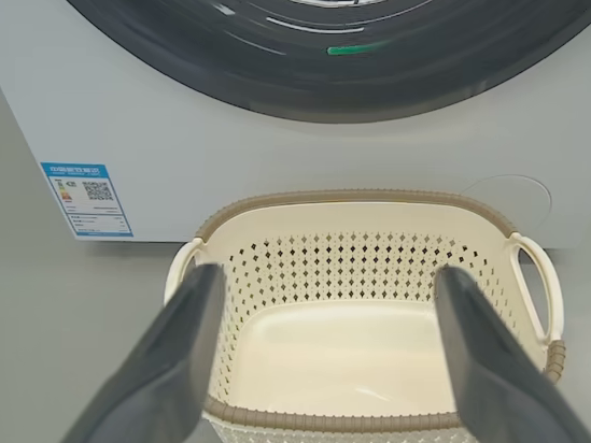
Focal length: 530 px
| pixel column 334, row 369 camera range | 481 millimeters |
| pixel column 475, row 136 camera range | 441 millimeters |
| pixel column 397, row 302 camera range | 521 millimeters |
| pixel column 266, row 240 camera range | 478 millimeters |
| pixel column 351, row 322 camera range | 517 millimeters |
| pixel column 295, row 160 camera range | 478 millimeters |
